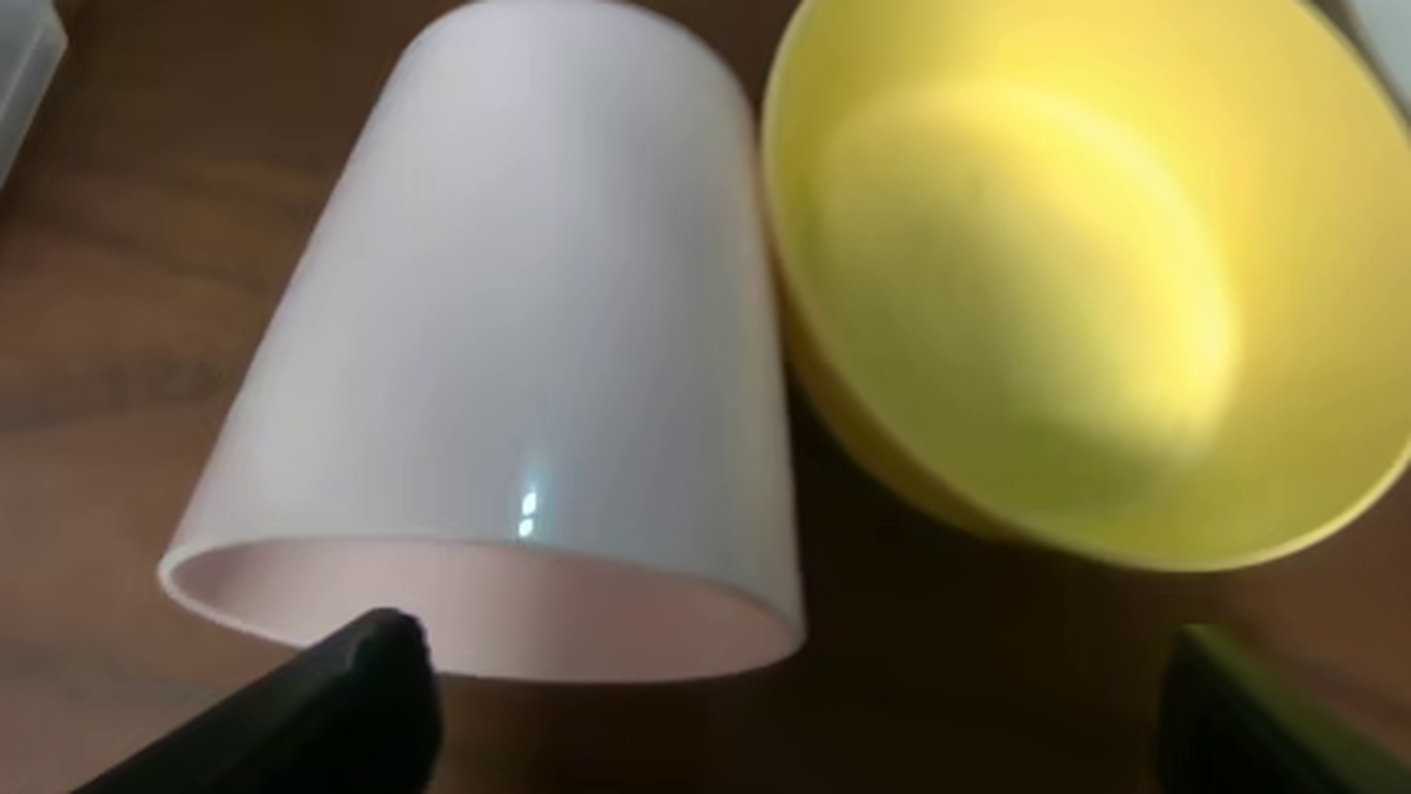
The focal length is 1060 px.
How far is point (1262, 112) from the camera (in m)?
0.201
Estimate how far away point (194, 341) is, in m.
0.171
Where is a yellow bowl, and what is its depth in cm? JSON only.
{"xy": [1112, 259], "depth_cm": 21.5}
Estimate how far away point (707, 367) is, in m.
0.126
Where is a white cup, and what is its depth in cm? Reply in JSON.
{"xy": [498, 468], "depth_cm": 10.8}
